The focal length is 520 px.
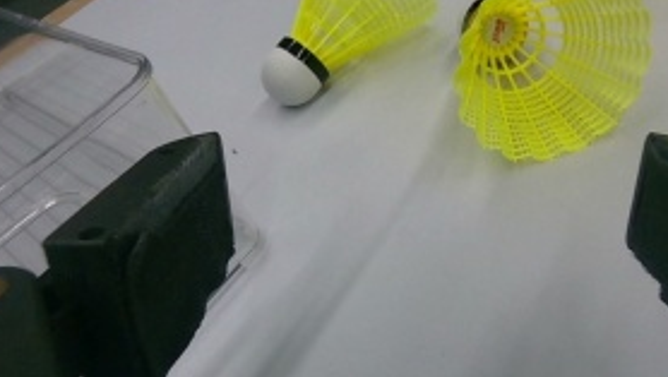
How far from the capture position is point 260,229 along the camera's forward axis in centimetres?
20.0

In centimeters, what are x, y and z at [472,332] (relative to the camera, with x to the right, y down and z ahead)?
(4.0, 4.1, 14.6)

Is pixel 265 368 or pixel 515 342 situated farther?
pixel 265 368

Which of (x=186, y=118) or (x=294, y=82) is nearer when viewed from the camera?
(x=294, y=82)

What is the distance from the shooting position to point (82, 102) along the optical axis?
0.734 feet

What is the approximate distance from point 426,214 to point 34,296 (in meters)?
0.130

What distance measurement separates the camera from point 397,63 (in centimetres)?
24.4

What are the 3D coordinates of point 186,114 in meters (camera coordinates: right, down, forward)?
(-0.073, -0.037, 0.271)

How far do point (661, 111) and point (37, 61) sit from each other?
0.241 m

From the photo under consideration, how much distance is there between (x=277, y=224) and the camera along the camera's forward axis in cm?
20.0

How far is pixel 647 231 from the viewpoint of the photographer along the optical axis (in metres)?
0.091

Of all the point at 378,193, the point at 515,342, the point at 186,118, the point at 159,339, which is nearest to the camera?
the point at 159,339

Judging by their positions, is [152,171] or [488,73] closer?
[152,171]

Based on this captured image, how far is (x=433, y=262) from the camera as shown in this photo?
16.6 cm

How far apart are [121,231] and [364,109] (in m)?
0.166

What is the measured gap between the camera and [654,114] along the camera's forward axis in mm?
176

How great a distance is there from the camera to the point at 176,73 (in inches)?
11.90

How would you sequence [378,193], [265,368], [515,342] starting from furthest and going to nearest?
[378,193] → [265,368] → [515,342]

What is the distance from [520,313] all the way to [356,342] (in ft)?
0.160

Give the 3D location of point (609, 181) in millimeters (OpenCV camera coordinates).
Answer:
(91, -2, 164)

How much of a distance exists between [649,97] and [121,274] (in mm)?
187

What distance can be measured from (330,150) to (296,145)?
17 mm

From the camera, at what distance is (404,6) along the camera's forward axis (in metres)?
0.237
